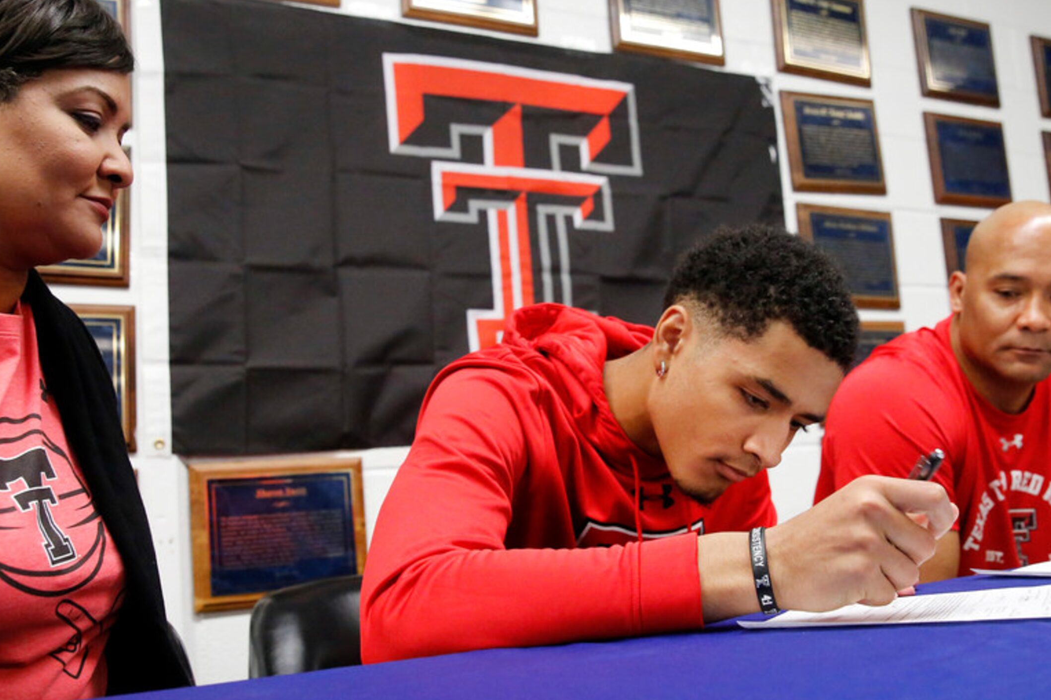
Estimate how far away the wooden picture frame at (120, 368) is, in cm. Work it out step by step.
Edges: (125, 305), (128, 451)
True span ~ 29.1 cm
Span in the image = sqrt((128 - 125)**2 + (451 - 305)**2) = 146 px
Focal length ~ 1060 px
Depth = focal length * true span / span in the image = 1060 * 29.1 / 146 = 211.3 cm
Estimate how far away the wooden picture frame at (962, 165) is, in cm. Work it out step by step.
Edges: (967, 118), (967, 205)
True span ~ 28.9 cm
Span in the image = 205 - 118 = 87 px
Depth = focal length * true span / span in the image = 1060 * 28.9 / 87 = 352.1 cm
